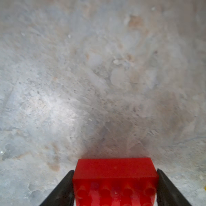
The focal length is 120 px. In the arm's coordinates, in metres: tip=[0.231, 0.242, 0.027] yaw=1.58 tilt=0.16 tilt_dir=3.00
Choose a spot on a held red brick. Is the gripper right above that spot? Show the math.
Held red brick: pixel (114, 180)
Spot straight below the gripper: (114, 174)
Error right in the picture: about 0.000 m
Error up in the picture: about 0.007 m, ignoring height (the point only appears below the landing spot because of the viewpoint)
Picture right, in the arm's axes = (cos(yaw), sin(yaw)) = (cos(1.58), sin(1.58)) = (-0.009, 1.000)
Picture up, in the arm's axes = (-sin(yaw), cos(yaw)) = (-1.000, -0.009)
Move = error right * picture right + error up * picture up = 0.000 * (-0.009, 1.000) + 0.007 * (-1.000, -0.009) = (-0.007, 0.000) m
Target = tip + move = (0.231, 0.242) + (-0.007, 0.000) = (0.224, 0.242) m
Distance to move = sqrt((-0.007)^2 + 0.000^2) = 0.007 m
Lined up (within 0.02 m)? 0.007 < 0.02, so yes
